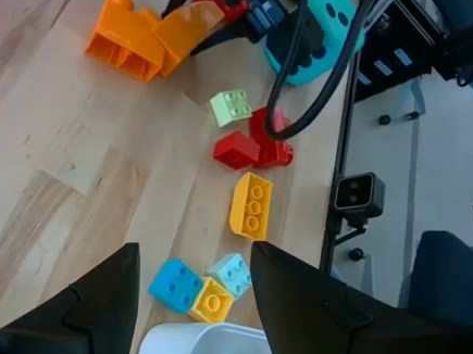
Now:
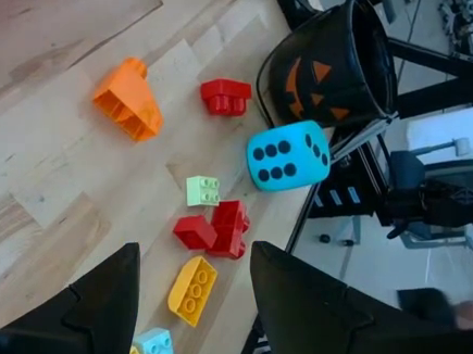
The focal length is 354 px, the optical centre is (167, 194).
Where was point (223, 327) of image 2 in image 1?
[295, 235]
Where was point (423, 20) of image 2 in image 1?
out of view
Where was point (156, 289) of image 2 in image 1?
[214, 217]
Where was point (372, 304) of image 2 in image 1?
on the gripper
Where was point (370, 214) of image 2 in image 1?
[428, 72]
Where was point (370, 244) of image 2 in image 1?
[439, 106]
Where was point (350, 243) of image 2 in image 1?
[415, 115]
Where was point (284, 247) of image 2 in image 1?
[337, 137]
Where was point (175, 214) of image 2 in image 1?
[210, 139]
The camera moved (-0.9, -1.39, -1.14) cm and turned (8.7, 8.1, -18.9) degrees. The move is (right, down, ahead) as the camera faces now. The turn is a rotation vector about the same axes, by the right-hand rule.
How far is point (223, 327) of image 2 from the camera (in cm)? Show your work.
Same point in image 1: (295, 235)
Lens distortion: small
Corrected for the turn = (295, 235) rotated by (-8.7, -8.1, 18.9) degrees = (217, 319)
Shift in y = 319 - 327 = -8 px, too small to triangulate
Depth ~ 40.4 cm
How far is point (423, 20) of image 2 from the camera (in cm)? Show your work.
Same point in image 1: out of view, so can't triangulate
Depth ~ 463.1 cm
